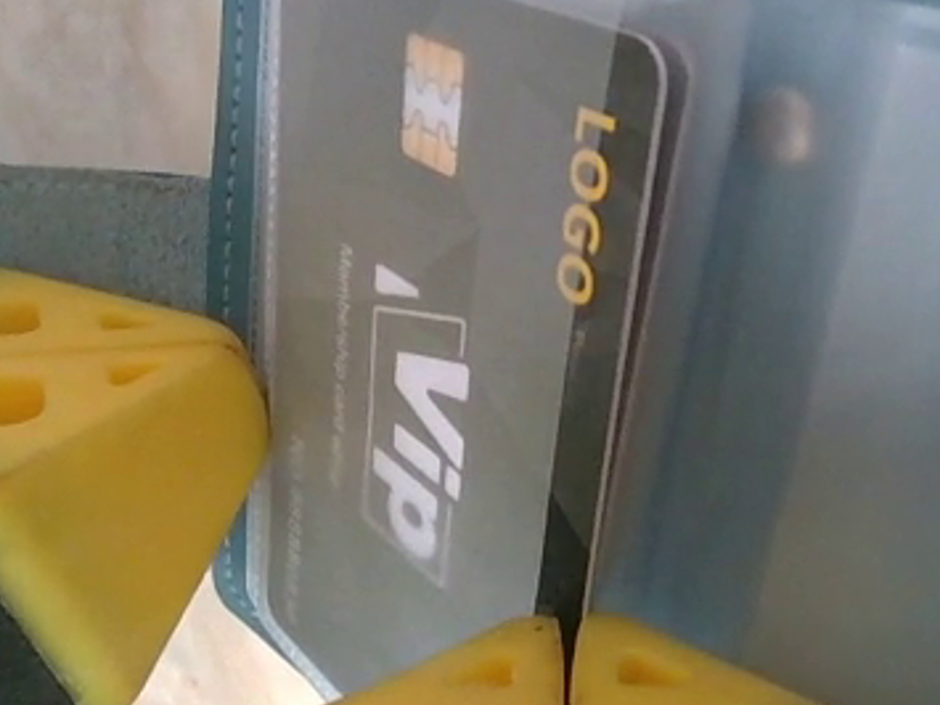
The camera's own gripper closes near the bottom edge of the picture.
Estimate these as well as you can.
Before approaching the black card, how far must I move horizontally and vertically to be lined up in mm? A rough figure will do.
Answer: left 9; up 43
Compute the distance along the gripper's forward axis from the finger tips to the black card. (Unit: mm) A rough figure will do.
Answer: 20
